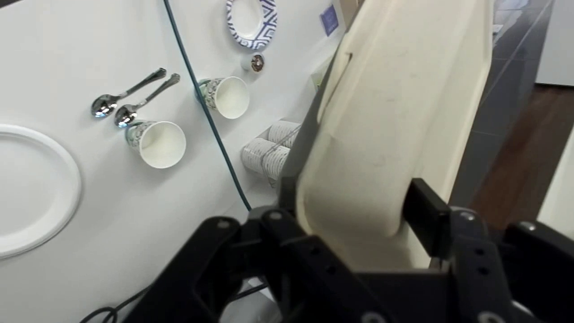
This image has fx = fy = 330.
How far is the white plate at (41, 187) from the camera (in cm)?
60.1
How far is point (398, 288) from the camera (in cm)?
8.9
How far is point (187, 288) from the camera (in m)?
0.086
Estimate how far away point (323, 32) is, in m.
1.005
